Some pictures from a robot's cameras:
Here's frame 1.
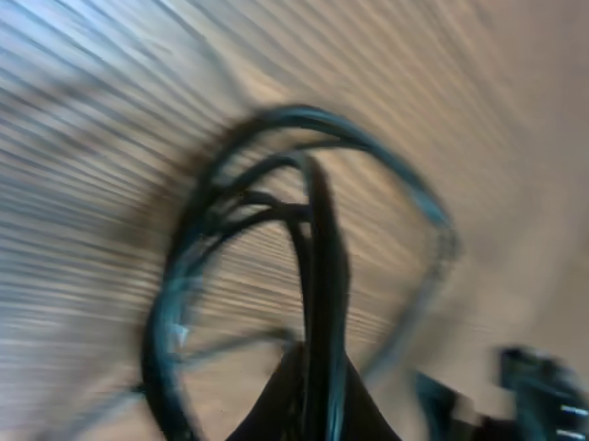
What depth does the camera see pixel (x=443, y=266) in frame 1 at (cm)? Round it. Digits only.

36

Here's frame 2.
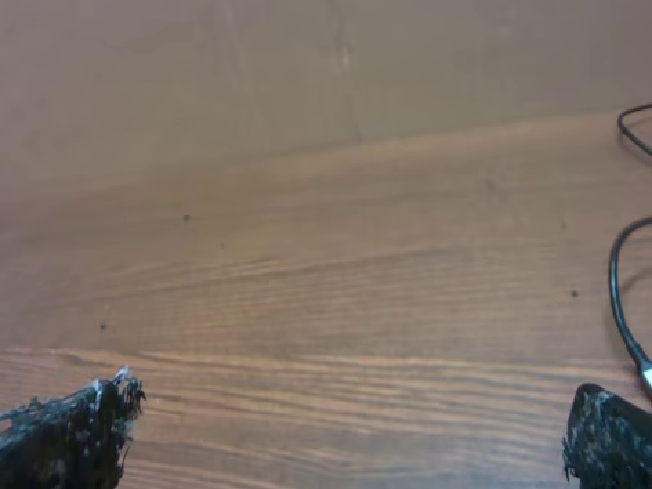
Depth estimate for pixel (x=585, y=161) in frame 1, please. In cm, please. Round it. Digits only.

56

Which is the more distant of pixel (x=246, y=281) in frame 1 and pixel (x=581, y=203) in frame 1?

pixel (x=581, y=203) in frame 1

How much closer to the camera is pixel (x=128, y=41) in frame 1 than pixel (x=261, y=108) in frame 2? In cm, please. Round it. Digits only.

51

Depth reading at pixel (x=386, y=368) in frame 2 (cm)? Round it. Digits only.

29

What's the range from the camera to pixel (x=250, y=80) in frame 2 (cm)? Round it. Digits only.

61

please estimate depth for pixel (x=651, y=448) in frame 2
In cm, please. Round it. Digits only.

7

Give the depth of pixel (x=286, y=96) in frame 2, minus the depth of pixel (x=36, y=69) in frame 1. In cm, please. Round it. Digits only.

50

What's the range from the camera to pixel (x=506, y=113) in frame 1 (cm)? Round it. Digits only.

31

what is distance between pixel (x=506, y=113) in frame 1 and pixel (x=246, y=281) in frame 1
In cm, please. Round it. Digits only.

26

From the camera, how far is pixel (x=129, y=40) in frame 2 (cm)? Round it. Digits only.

63

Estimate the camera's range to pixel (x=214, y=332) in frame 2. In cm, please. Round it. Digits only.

37

